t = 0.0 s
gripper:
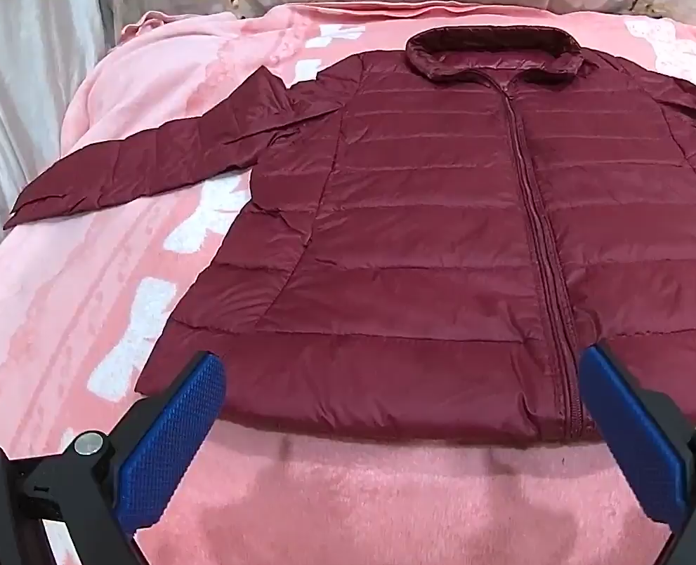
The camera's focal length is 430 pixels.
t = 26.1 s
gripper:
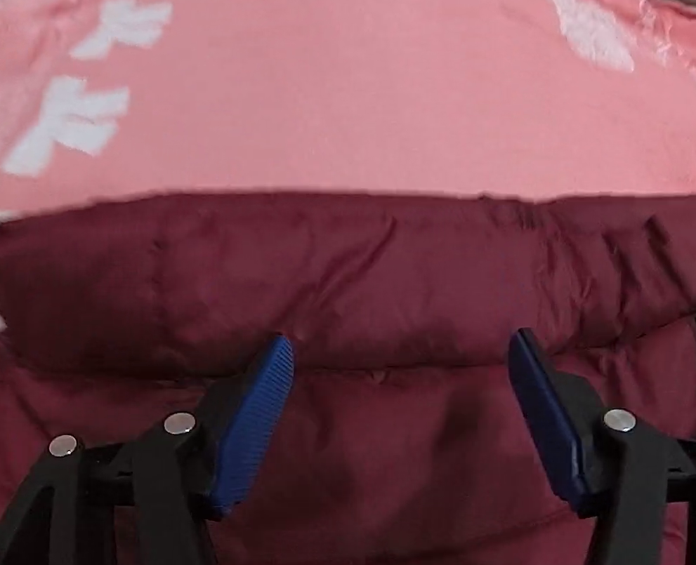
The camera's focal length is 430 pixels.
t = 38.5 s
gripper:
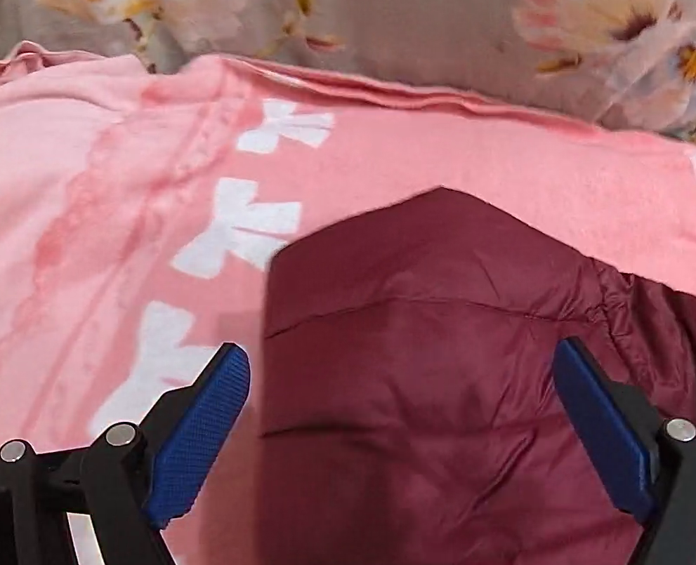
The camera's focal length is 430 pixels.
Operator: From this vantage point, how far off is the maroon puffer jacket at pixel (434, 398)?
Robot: 6.8 inches.
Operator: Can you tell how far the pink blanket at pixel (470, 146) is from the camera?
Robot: 16.8 inches.
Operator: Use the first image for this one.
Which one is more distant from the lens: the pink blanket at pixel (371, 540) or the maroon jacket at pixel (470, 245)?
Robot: The maroon jacket.
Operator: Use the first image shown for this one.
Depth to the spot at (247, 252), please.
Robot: 13.0 inches.
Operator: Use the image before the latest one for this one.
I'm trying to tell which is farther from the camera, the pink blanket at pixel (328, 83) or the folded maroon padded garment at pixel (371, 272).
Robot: The pink blanket.
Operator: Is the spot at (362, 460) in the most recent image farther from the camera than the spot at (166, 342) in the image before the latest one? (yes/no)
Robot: Yes.
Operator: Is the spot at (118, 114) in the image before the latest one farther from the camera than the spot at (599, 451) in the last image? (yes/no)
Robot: Yes.
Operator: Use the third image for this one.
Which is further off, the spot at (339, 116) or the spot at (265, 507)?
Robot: The spot at (339, 116).
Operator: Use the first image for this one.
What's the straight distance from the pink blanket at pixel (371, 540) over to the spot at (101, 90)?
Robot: 28.7 inches.
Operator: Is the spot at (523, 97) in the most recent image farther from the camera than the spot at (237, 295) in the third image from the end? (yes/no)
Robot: Yes.
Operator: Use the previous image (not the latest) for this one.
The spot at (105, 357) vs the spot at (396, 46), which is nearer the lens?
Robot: The spot at (105, 357).
